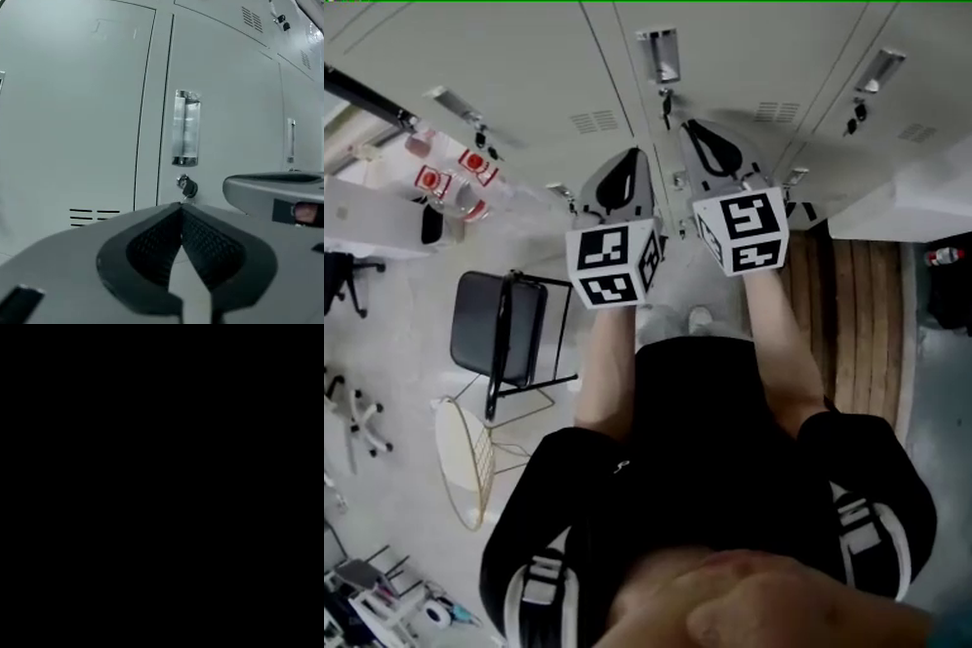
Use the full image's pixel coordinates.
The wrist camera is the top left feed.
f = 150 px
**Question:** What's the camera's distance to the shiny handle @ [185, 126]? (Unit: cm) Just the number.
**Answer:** 20.9

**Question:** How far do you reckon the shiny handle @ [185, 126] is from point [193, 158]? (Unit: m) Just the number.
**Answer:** 0.050

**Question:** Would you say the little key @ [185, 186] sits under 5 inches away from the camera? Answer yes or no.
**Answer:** no

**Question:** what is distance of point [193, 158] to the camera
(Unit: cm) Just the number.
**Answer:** 21.9

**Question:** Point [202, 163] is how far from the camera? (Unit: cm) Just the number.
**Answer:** 22.4

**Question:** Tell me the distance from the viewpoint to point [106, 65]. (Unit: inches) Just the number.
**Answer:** 6.6

